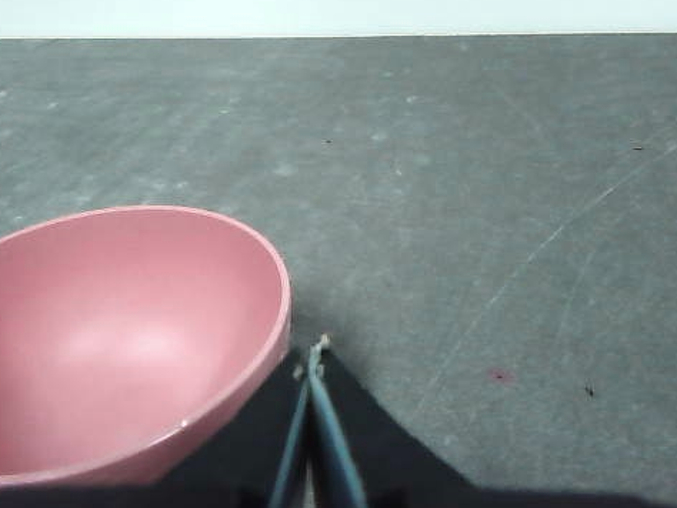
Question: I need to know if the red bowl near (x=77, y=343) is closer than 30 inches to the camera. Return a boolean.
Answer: True

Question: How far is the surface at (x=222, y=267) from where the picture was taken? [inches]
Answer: 11.4 inches

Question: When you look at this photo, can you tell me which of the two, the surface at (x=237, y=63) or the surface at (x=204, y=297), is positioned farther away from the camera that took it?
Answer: The surface at (x=237, y=63)

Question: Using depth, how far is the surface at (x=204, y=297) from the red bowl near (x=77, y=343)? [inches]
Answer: 2.5 inches

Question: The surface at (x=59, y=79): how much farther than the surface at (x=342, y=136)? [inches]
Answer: 6.3 inches

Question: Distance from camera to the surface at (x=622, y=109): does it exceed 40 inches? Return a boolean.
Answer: False

